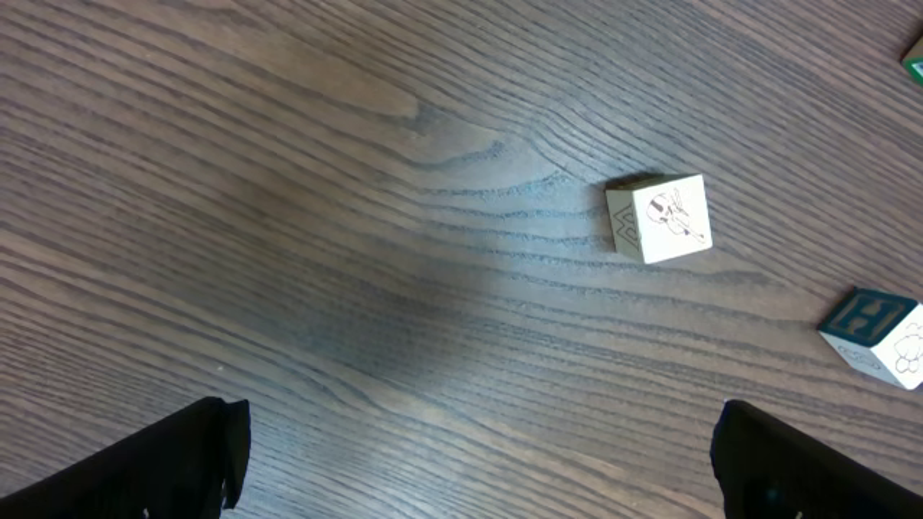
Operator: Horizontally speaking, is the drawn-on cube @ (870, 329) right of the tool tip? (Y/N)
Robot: Y.
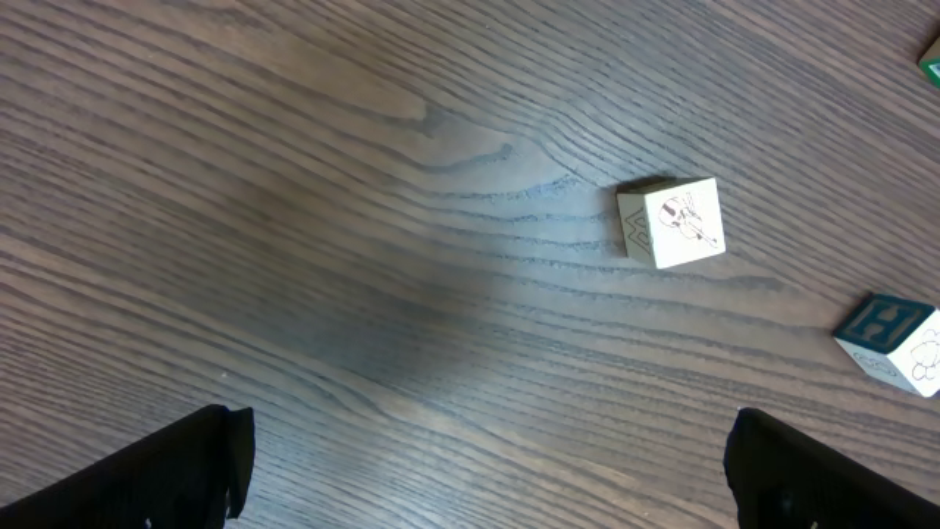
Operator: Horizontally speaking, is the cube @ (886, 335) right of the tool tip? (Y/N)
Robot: Y.
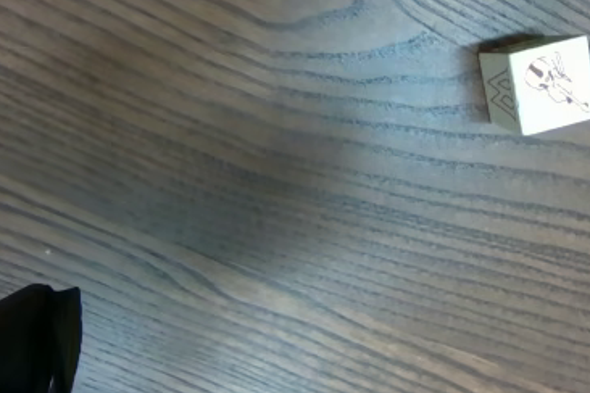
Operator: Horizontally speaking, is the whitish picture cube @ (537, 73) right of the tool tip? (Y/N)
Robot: Y.
